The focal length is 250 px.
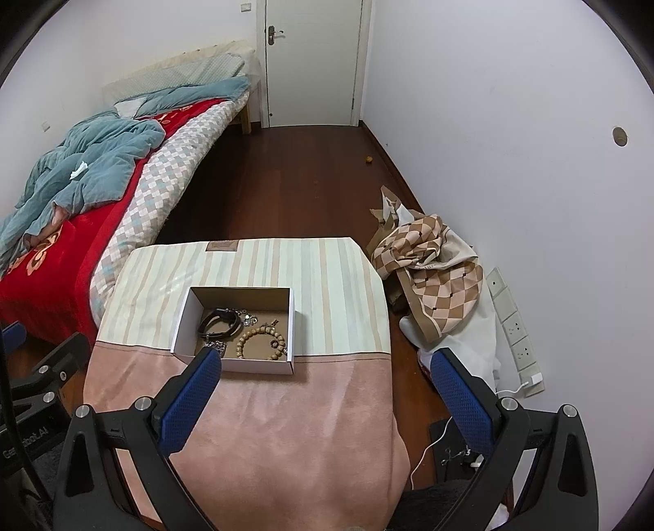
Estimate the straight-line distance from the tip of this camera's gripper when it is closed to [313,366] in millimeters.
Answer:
273

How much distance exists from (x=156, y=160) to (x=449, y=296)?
3.780ft

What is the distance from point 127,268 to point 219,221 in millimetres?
803

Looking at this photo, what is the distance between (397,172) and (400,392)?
1.30 m

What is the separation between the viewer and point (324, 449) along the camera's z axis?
30.2 cm

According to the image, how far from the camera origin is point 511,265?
2.088 feet

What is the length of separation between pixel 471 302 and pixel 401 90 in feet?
4.32

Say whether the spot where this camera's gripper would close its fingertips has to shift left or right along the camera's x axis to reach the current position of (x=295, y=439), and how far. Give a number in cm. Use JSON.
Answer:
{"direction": "left", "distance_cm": 4.4}

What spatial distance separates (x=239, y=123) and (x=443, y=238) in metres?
2.12

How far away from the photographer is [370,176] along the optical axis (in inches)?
60.97

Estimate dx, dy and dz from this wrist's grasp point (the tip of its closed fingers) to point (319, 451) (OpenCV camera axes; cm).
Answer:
(-1.1, 21.3, 17.1)

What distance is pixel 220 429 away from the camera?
1.005ft

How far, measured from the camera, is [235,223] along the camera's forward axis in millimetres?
1218

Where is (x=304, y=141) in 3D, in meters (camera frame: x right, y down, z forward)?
(-0.171, -1.111, 1.850)

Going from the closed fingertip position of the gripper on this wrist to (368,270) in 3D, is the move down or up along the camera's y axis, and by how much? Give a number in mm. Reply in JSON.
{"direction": "up", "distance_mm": 51}

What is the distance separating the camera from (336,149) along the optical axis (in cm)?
177.8

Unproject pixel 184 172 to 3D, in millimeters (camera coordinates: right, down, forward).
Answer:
(-512, -383, 757)

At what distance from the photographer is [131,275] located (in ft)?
1.50

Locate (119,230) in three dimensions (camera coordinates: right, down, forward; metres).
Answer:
(-0.563, -0.128, 0.507)

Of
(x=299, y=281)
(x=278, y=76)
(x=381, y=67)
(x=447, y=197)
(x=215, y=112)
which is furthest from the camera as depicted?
(x=278, y=76)

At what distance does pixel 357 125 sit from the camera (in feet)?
7.03

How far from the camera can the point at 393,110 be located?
53.81 inches

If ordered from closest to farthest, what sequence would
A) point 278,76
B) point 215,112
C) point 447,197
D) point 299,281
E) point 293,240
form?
1. point 299,281
2. point 293,240
3. point 447,197
4. point 215,112
5. point 278,76

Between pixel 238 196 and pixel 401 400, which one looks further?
pixel 238 196

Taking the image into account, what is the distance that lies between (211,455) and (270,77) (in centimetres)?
243.2

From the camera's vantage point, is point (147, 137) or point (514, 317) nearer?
point (514, 317)
